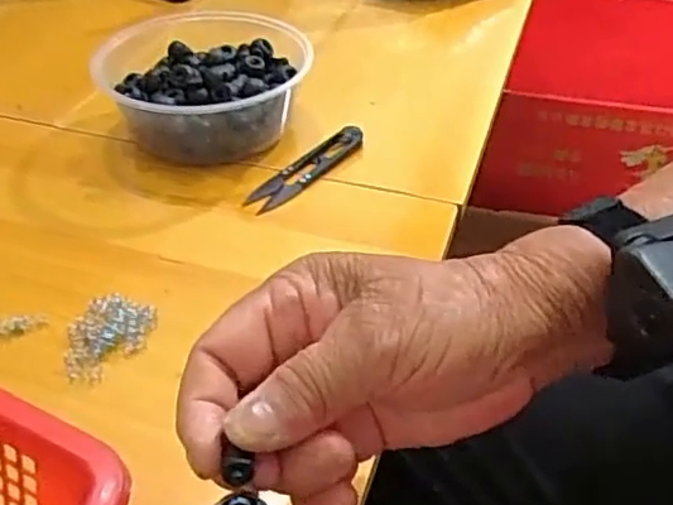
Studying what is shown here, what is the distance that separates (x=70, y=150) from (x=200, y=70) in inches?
4.09

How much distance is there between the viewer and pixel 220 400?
23.6 centimetres

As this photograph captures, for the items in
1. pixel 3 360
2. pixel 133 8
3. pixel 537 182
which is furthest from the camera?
pixel 537 182

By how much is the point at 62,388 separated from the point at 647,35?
1057mm

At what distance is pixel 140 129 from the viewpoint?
1.645ft

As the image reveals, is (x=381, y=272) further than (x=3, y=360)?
No

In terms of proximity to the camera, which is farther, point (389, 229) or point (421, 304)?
point (389, 229)

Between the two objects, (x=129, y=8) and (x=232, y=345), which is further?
(x=129, y=8)

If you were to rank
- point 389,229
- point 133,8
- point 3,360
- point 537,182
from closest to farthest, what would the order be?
point 3,360, point 389,229, point 133,8, point 537,182

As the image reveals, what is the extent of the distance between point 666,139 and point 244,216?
0.596m

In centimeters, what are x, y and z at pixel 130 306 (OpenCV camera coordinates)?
(-10.7, 2.8, 38.4)

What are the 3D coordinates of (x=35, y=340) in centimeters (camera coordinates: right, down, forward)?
(-15.2, 4.4, 37.3)

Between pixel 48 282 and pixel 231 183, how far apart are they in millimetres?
128

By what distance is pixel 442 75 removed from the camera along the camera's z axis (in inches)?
29.06

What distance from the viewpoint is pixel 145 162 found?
488 millimetres

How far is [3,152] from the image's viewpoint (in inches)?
19.54

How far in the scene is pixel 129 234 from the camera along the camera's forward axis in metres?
0.437

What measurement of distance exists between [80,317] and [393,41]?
17.01 inches

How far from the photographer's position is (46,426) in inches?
9.63

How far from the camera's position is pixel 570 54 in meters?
1.141

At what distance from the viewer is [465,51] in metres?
0.730

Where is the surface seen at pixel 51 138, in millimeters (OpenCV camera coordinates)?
(-198, -79, 511)

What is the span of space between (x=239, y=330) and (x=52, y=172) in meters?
0.291
